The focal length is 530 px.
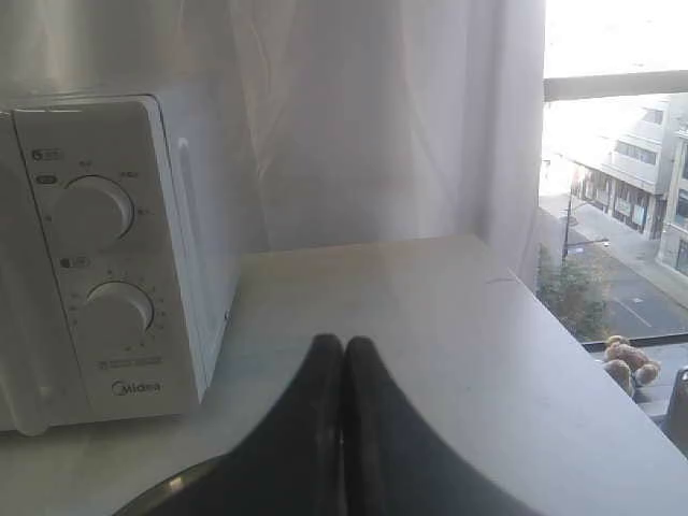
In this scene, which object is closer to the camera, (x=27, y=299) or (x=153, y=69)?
(x=27, y=299)

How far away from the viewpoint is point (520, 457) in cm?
36.5

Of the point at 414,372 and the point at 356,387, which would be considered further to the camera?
the point at 414,372

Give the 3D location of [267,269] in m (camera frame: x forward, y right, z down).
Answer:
(0.719, -0.102, 0.045)

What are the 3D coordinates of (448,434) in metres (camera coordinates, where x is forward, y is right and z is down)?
(0.390, 0.078, 0.145)

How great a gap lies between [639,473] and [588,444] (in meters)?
0.04

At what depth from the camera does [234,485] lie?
6.3cm

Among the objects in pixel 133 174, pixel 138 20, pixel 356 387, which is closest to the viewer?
pixel 356 387

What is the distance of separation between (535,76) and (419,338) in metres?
0.44

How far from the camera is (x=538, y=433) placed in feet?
1.26

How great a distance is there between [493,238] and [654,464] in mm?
511

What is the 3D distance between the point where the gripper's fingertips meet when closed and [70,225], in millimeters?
275

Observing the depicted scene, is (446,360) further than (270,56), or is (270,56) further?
(270,56)

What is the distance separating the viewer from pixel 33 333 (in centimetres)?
36.1

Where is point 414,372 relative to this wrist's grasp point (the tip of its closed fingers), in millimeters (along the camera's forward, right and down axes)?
(348, 64, 88)

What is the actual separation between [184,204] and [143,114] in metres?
0.09

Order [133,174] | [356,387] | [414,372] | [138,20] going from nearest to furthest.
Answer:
[356,387]
[133,174]
[414,372]
[138,20]

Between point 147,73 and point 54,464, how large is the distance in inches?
19.75

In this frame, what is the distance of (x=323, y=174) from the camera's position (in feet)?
2.56

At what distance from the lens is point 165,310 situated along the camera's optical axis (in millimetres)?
372

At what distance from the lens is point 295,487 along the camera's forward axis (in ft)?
0.21

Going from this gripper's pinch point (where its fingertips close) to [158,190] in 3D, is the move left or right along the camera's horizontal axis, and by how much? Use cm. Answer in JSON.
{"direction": "left", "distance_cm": 11.7}

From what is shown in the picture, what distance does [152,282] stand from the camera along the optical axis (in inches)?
14.27

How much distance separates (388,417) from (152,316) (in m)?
0.32

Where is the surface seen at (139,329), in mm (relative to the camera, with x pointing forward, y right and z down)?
(361, -138, 63)

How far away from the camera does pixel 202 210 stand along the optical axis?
45.5 centimetres

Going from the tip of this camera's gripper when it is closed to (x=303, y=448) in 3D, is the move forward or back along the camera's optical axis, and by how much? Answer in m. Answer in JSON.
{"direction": "back", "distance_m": 0.047}
